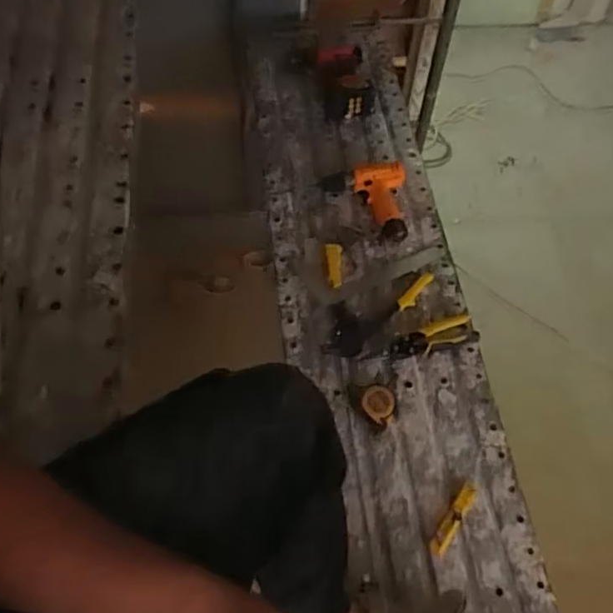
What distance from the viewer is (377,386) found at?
111.3cm

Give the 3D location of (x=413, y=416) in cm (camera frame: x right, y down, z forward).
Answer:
(19.5, 19.5, 111.8)

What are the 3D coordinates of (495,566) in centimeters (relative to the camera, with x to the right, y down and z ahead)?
(31.1, 42.2, 102.3)

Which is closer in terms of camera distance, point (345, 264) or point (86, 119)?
point (86, 119)

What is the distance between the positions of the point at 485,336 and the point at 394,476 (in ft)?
5.317

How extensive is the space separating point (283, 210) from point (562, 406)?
173.2 cm

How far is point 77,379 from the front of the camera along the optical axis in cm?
73.0

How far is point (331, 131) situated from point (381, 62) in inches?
9.71

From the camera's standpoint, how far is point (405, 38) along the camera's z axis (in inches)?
70.16

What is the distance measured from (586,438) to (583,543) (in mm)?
434

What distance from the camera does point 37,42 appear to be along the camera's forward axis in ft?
4.298

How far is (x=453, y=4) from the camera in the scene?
1.620 metres

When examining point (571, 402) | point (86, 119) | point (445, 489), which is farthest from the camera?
point (571, 402)

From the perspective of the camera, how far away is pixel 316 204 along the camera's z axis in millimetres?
1364

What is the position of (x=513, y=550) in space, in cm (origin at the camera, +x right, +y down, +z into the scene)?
(34.2, 40.0, 102.9)

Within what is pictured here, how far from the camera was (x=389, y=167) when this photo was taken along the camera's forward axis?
134.4cm

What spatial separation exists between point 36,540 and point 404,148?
1.189 meters

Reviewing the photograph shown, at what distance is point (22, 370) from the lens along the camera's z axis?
2.403 ft

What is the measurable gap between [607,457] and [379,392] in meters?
1.865

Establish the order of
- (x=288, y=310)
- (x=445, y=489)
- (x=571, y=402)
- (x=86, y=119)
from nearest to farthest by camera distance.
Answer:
1. (x=86, y=119)
2. (x=445, y=489)
3. (x=288, y=310)
4. (x=571, y=402)

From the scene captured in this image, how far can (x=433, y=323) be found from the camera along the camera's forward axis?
1.219m

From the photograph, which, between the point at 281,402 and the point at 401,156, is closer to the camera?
the point at 281,402

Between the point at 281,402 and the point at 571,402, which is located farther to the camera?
the point at 571,402
